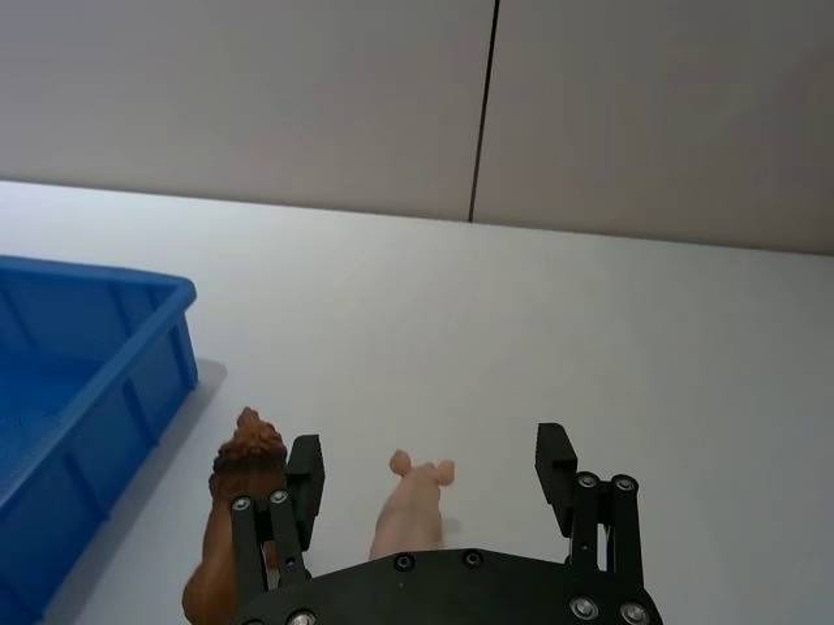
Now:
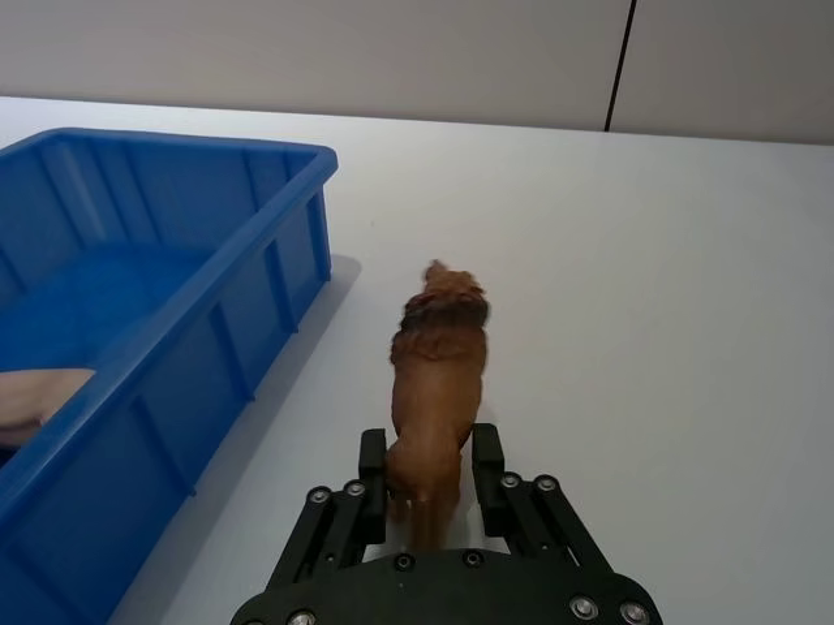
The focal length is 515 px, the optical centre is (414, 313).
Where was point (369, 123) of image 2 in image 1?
[255, 207]
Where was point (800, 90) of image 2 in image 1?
[620, 189]
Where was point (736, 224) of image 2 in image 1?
[558, 316]
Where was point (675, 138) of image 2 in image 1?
[524, 226]
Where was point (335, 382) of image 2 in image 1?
[189, 493]
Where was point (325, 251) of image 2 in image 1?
[188, 368]
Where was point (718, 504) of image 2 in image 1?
hidden
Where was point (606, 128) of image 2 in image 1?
[469, 214]
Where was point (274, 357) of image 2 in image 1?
[135, 472]
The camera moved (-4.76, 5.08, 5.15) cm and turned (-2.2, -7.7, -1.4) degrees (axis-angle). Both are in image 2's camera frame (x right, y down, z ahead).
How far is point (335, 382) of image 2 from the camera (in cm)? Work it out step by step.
In image 1: (189, 493)
Lens distortion: small
Corrected for the turn = (189, 493) rotated by (2.2, 7.7, 1.4) degrees = (266, 459)
Disparity in y = 459 - 382 = 77 px
Pixels from centre = 459 - 313 = 146 px
Depth = (focal length * move down - pixels from centre * move ahead) / disparity = (515 * 5.08 - 146 * 5.15) / 77 = (2616.2 - 751.9) / 77 = 1864.3 / 77 = 24.2 cm
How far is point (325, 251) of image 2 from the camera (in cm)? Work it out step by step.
In image 1: (188, 368)
Lens distortion: small
Corrected for the turn = (188, 368) rotated by (2.2, 7.7, 1.4) degrees = (266, 341)
Disparity in y = 341 - 251 = 90 px
Pixels from centre = 341 - 313 = 28 px
Depth = (focal length * move down - pixels from centre * move ahead) / disparity = (515 * 5.08 - 28 * 5.15) / 90 = (2616.2 - 144.2) / 90 = 2472 / 90 = 27.5 cm
